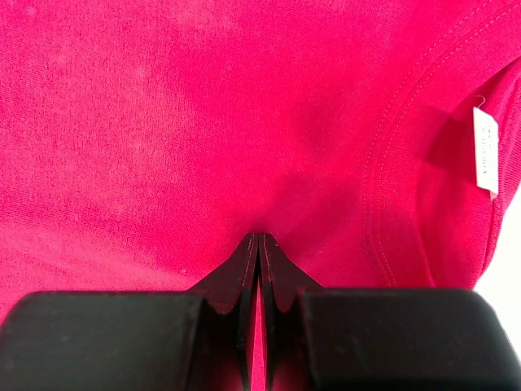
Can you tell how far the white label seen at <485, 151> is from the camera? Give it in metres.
0.120m
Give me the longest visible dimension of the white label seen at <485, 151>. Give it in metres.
0.029m
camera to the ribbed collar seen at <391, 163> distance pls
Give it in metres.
0.134m
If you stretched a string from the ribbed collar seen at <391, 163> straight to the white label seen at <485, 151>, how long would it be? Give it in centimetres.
3.4cm
